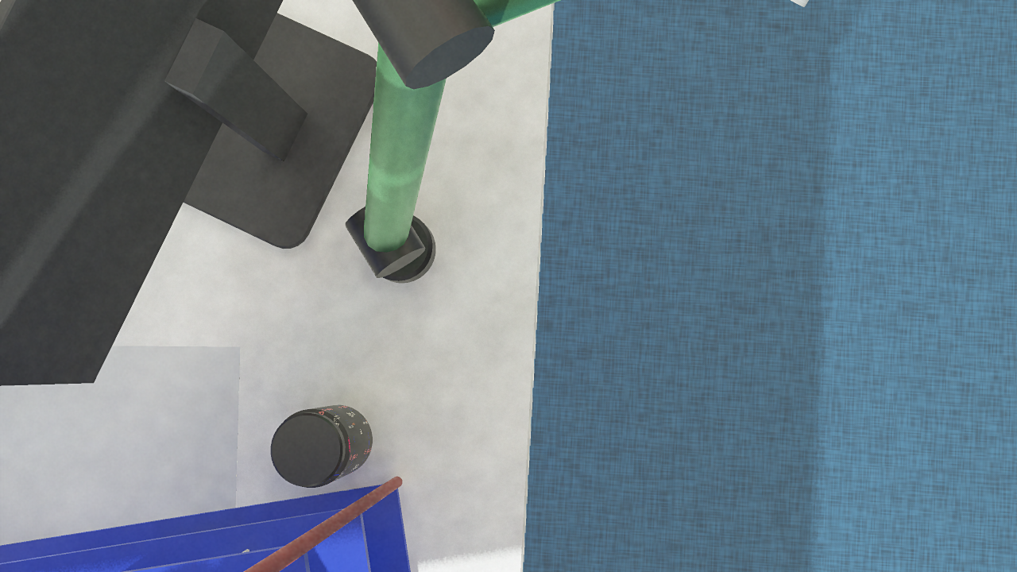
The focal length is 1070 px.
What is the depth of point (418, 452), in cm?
107.7
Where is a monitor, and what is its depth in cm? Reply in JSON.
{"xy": [139, 148], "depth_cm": 84.4}
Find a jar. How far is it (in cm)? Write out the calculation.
Location: (321, 445)
Edge pixels: (304, 410), (337, 478)
Apparent span = √((337 - 304)² + (478 - 410)²) = 76 px
Actual span ≈ 6.8 cm
Distance = focal length · actual span / apparent span = 1070 · 6.8 / 76 = 95.7 cm
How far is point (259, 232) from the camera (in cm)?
109.3
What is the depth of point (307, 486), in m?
0.944
